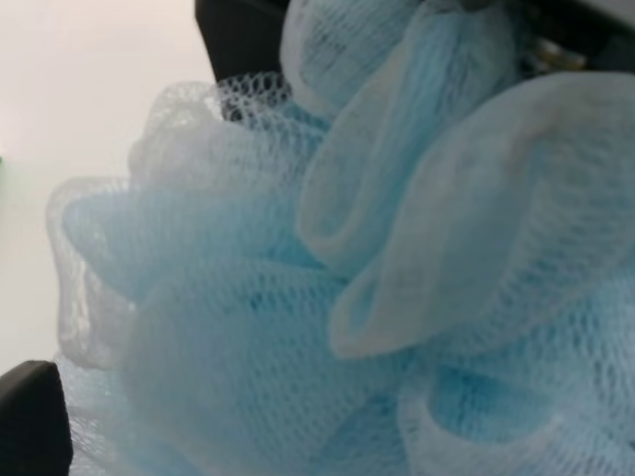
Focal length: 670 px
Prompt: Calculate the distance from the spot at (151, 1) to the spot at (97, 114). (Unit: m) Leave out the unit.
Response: 0.078

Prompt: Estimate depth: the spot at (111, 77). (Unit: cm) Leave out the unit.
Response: 39.0

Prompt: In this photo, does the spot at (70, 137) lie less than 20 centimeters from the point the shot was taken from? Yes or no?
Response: no

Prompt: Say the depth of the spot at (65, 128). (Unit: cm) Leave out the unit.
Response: 38.1

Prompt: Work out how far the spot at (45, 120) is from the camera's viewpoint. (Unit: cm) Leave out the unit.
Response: 38.2

